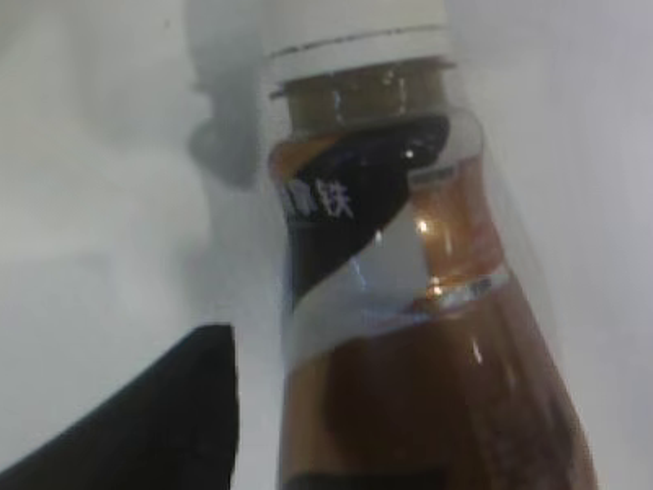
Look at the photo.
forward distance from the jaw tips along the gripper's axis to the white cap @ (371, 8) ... 2.7 cm
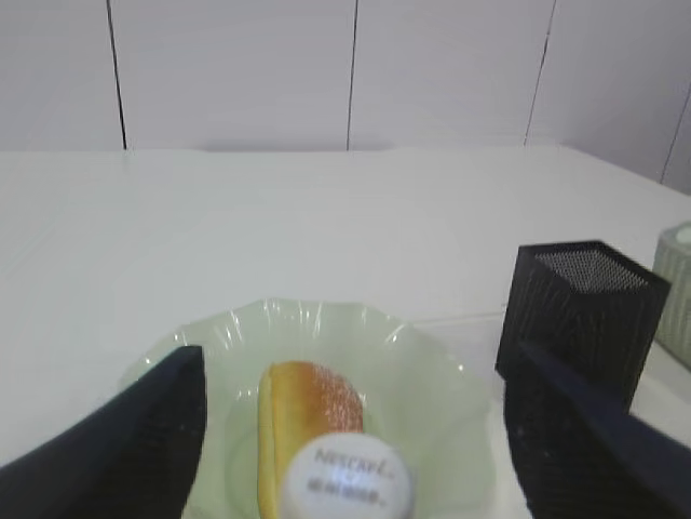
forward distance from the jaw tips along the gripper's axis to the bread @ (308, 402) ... 14.7 cm
